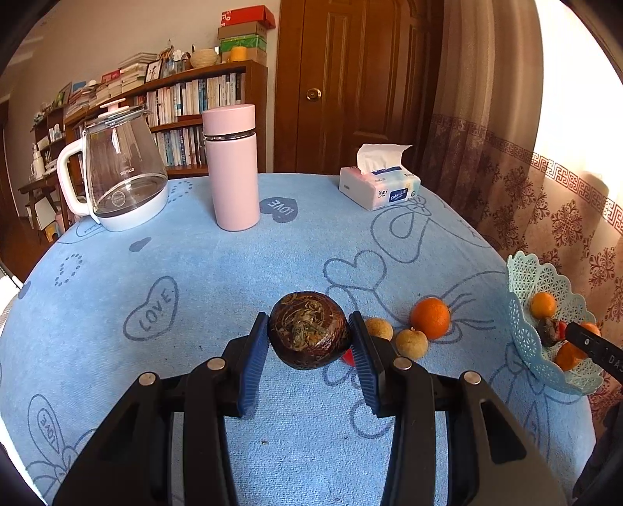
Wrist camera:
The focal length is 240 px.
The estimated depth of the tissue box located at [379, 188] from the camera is 354mm.
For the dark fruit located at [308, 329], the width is 38mm.
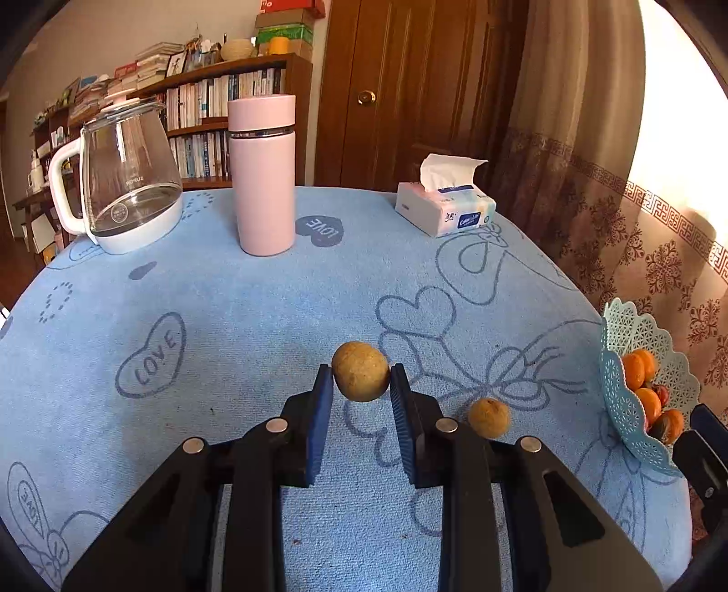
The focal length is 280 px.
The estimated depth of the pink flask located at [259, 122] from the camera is 190mm.
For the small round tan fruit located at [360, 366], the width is 23mm.
